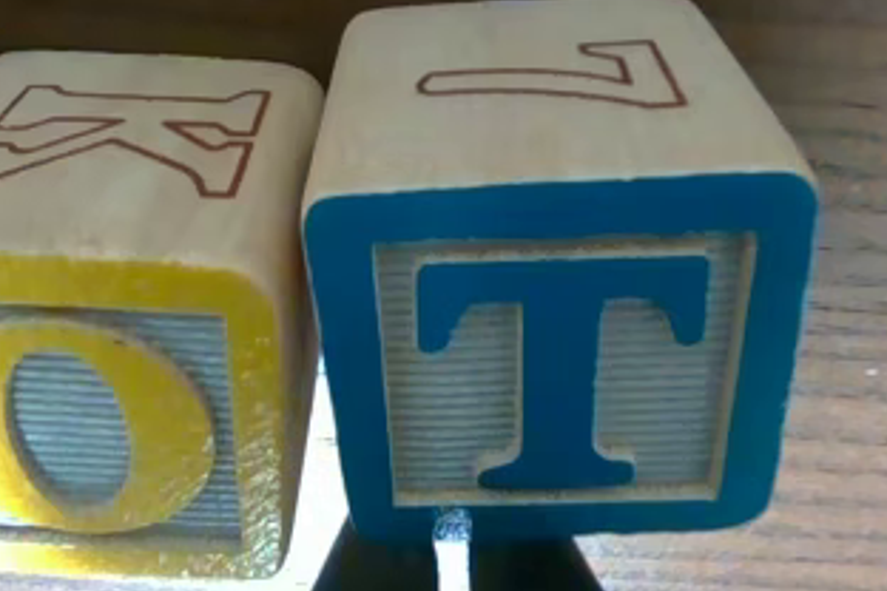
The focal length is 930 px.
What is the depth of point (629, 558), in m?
0.113
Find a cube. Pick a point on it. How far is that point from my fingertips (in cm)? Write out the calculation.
Where the fingertips would meet: pixel (421, 505), depth ≈ 9.5 cm
Cube: pixel (49, 279), depth ≈ 5.5 cm
Ahead = object depth - fingertip depth = 5.5 - 9.5 = -4.0 cm
Right of the fingertips ≈ -2.2 cm
Down from the fingertips ≈ -2.8 cm
Total distance = √(ahead² + right² + down²) = √((-4.0)² + (-2.2)² + (-2.8)²) = 5.4 cm
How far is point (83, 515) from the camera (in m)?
0.064
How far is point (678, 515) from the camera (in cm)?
6.4
